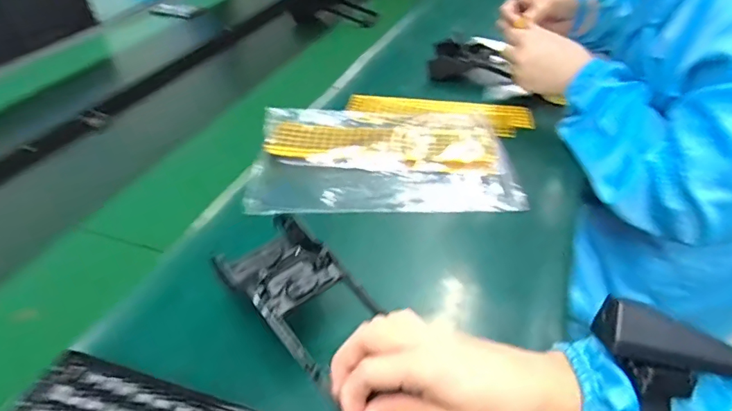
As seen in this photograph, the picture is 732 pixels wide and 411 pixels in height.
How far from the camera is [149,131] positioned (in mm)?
741

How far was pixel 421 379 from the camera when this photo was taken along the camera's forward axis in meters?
0.281

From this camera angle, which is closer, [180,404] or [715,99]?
[180,404]

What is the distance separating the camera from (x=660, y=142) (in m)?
0.494

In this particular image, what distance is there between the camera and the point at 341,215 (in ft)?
1.649

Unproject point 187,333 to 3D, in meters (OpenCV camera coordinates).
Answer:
(-0.147, 0.106, 0.396)

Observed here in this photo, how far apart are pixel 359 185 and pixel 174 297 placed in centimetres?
22.7

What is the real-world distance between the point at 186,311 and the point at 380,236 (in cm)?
21.1

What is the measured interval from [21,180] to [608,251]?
776 mm

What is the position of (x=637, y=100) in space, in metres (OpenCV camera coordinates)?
(0.303, -0.117, 0.536)

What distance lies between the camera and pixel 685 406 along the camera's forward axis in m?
0.274

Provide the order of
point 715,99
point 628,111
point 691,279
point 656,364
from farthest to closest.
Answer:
point 691,279 > point 628,111 > point 715,99 > point 656,364

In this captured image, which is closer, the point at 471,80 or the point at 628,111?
the point at 628,111

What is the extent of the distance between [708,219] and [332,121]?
1.421 feet

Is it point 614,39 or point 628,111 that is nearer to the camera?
point 628,111

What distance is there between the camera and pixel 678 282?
0.625 metres

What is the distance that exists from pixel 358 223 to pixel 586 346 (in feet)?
0.863

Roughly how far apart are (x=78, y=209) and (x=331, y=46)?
543mm

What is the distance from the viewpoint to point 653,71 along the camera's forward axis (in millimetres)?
511

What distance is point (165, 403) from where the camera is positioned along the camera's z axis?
12.40 inches

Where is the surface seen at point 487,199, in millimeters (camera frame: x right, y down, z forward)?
(130, -6, 511)

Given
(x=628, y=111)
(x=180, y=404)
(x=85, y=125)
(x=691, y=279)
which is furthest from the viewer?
(x=85, y=125)

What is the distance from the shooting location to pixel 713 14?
17.38 inches
